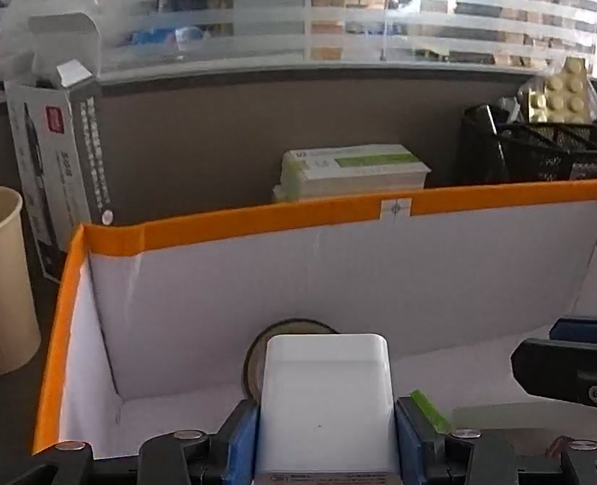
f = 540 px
In camera coordinates, the white plug charger at pixel (327, 403) has a depth of 13.9 centimetres.
Seen from the camera, the upright carton at pixel (63, 165) lies at a depth of 29.4 centimetres.
The spot at pixel (85, 40) appears at a camera distance of 27.6 centimetres.
